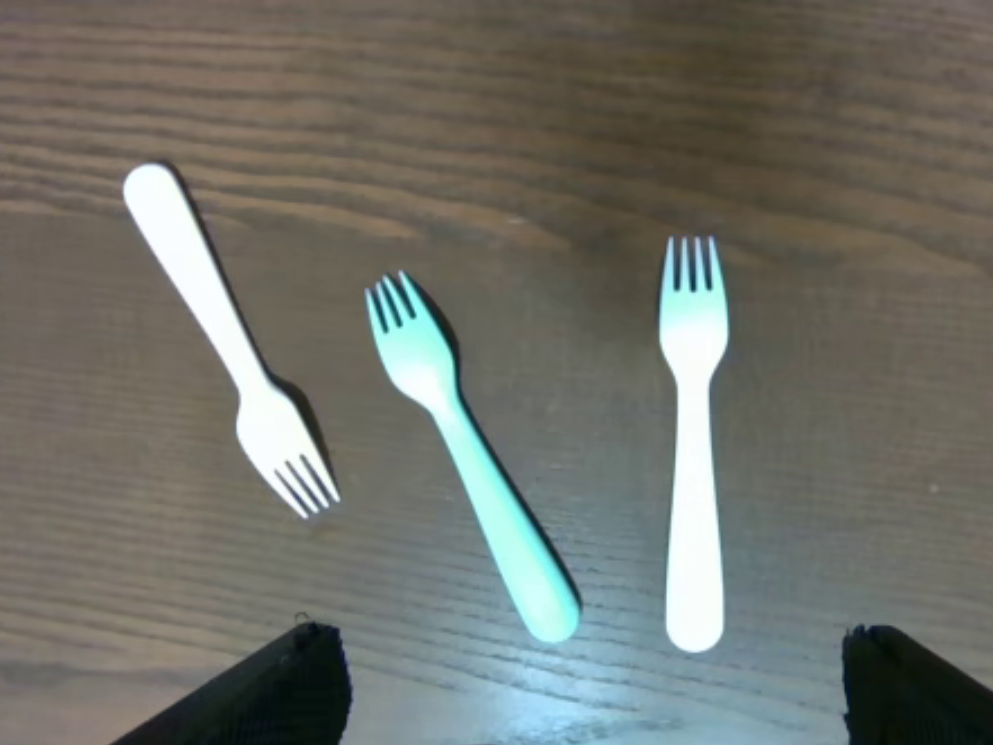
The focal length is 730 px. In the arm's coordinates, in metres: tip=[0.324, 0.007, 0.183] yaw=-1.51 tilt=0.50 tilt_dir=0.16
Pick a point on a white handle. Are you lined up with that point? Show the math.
White handle: at (158, 203)
Where the gripper would land: (611, 510)
Error right in the image ≈ -0.187 m
Error up in the image ≈ 0.123 m
Image right, in the arm's axes = (cos(yaw), sin(yaw)) = (cos(-1.51), sin(-1.51)) = (0.061, -0.998)
Image up, in the arm's axes = (-sin(yaw), cos(yaw)) = (0.998, 0.061)
Move = error right × image right + error up × image up = -0.187 × (0.061, -0.998) + 0.123 × (0.998, 0.061) = (0.111, 0.194) m
Goal = tip + move = (0.324, 0.007) + (0.111, 0.194) = (0.435, 0.201) m
Distance to move = √(0.111² + 0.194²) = 0.224 m
Lined up (within 0.02 m)? 0.224 ≥ 0.02, so no
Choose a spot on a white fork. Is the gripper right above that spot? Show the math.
White fork: at (694, 291)
Where the gripper would land: (611, 510)
Error right in the image ≈ 0.031 m
Error up in the image ≈ 0.084 m
Image right, in the arm's axes = (cos(yaw), sin(yaw)) = (cos(-1.51), sin(-1.51)) = (0.061, -0.998)
Image up, in the arm's axes = (-sin(yaw), cos(yaw)) = (0.998, 0.061)
Move = error right × image right + error up × image up = 0.031 × (0.061, -0.998) + 0.084 × (0.998, 0.061) = (0.086, -0.026) m
Goal = tip + move = (0.324, 0.007) + (0.086, -0.026) = (0.410, -0.019) m
Distance to move = √(0.086² + (-0.026)²) = 0.090 m
Lined up (within 0.02 m)? 0.090 ≥ 0.02, so no
